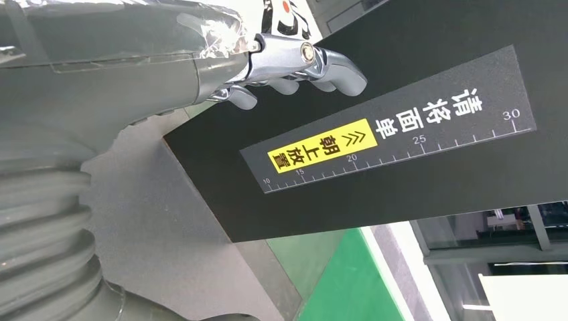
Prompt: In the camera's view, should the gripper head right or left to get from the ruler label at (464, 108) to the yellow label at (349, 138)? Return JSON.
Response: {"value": "left"}

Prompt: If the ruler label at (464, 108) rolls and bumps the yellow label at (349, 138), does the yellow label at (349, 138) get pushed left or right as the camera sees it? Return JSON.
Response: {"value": "left"}

